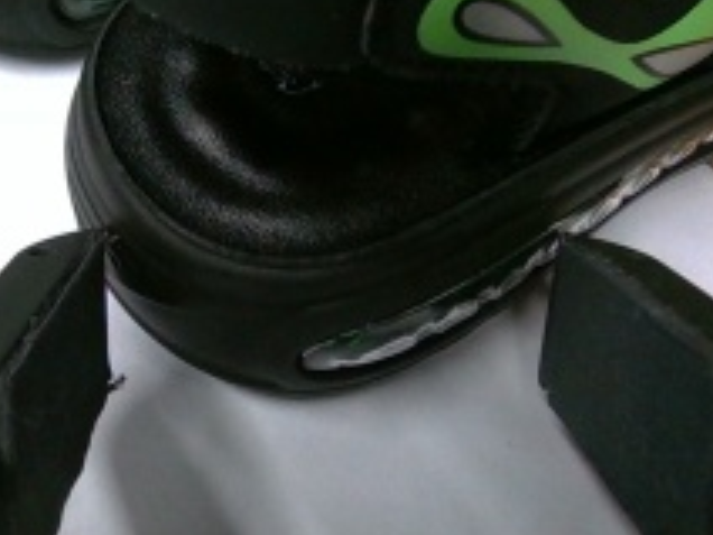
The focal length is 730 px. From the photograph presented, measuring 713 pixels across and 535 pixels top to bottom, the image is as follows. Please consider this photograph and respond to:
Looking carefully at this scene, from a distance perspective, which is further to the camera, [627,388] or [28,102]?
[28,102]

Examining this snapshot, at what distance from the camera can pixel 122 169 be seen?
0.087 m

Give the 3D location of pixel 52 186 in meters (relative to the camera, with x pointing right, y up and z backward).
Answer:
(-0.055, 0.014, -0.125)

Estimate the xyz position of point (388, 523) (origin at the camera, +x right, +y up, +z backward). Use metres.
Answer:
(0.004, -0.036, -0.108)

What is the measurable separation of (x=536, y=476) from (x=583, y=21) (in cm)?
6.5

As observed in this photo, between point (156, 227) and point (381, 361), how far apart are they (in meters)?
0.041

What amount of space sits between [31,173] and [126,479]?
0.190 ft

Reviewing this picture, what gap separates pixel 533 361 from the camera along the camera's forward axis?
121mm

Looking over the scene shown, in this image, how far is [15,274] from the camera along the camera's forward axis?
0.074 meters

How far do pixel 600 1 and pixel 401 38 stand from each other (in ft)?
0.075

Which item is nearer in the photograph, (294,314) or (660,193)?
(294,314)

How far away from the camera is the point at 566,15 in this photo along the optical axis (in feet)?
0.257

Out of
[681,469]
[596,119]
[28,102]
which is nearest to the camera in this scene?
[681,469]

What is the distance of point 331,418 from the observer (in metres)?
0.113

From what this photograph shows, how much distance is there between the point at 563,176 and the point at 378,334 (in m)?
0.032

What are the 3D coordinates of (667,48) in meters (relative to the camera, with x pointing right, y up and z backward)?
(0.036, 0.026, -0.090)

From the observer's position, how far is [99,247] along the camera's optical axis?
82 mm

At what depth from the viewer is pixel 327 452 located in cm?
11.1

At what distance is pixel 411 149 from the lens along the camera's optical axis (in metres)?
0.090

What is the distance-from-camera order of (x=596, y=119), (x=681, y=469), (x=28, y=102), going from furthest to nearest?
(x=28, y=102)
(x=596, y=119)
(x=681, y=469)

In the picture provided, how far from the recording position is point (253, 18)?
6.7cm

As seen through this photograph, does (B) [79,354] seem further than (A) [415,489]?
No

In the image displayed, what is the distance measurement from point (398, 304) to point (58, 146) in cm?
7.4
